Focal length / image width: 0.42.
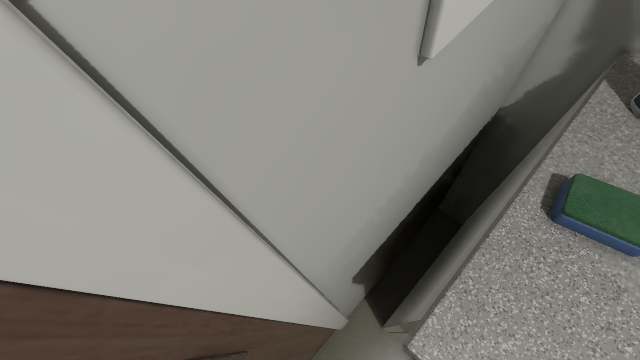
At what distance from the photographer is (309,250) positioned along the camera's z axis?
0.270 meters

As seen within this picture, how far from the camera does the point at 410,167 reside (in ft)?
1.250

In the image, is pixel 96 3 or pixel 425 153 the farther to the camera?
pixel 425 153

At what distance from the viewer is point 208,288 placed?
0.470ft

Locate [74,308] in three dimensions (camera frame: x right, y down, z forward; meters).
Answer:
(-0.094, 0.049, 0.107)

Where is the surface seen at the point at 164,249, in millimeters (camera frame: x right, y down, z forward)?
(-56, 25, 101)

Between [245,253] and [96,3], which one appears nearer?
[96,3]

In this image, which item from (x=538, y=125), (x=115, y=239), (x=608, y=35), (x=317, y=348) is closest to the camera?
(x=115, y=239)

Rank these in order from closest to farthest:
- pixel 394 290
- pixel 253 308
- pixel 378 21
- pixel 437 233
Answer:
1. pixel 378 21
2. pixel 253 308
3. pixel 394 290
4. pixel 437 233

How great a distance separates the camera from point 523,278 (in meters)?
0.338

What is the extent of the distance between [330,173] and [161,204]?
12.8 centimetres

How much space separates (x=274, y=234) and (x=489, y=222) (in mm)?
396

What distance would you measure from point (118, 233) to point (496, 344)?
1.249 ft

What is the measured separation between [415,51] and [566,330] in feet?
1.141

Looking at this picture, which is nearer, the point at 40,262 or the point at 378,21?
the point at 40,262

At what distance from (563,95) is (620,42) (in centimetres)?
13.4

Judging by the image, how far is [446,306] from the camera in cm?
33.5

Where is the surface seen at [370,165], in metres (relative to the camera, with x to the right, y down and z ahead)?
(0.046, -0.013, 0.255)

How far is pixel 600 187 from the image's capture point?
34.6 centimetres

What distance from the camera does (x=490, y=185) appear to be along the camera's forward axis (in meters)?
0.965

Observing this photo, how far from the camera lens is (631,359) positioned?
0.290m

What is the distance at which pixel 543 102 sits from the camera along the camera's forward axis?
647 mm

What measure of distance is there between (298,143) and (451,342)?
30.9cm
